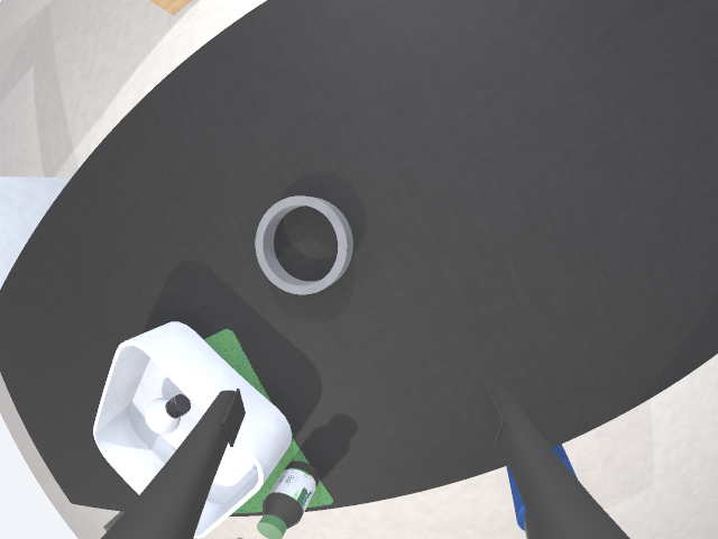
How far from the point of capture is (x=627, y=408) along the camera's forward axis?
11.64 inches

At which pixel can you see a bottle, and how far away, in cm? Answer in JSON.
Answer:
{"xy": [287, 499], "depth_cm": 32.3}

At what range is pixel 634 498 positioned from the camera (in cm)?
100.1

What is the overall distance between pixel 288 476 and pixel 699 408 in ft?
5.334

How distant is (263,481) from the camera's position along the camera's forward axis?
311mm

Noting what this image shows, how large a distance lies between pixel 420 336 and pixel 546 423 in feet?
0.582

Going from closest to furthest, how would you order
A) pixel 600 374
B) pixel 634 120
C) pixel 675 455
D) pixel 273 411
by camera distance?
1. pixel 634 120
2. pixel 600 374
3. pixel 273 411
4. pixel 675 455

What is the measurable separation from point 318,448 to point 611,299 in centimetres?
36.6

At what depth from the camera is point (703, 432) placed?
892mm

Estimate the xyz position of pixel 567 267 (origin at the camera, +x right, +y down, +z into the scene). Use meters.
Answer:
(0.198, -0.002, 0.295)

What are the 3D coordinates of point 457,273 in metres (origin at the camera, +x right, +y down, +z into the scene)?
(0.091, 0.004, 0.320)

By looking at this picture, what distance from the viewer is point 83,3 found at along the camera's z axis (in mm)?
1255

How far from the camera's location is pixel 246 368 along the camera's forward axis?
385 mm

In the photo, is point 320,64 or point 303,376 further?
point 303,376

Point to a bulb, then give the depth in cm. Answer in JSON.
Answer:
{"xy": [166, 413], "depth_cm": 37.8}

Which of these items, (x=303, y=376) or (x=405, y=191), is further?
(x=303, y=376)

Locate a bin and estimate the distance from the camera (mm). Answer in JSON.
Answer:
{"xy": [201, 385], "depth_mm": 333}

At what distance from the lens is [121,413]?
0.434 m

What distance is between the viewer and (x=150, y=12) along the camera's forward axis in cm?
115.9

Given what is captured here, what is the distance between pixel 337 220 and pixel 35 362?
77.9cm
